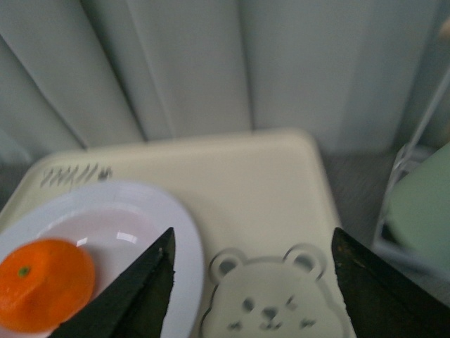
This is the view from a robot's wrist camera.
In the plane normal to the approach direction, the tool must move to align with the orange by 0.15 meters to the left and 0.11 meters down.
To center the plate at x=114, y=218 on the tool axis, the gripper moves 0.12 meters to the left and 0.12 meters down.
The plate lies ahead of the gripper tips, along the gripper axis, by 0.15 meters.
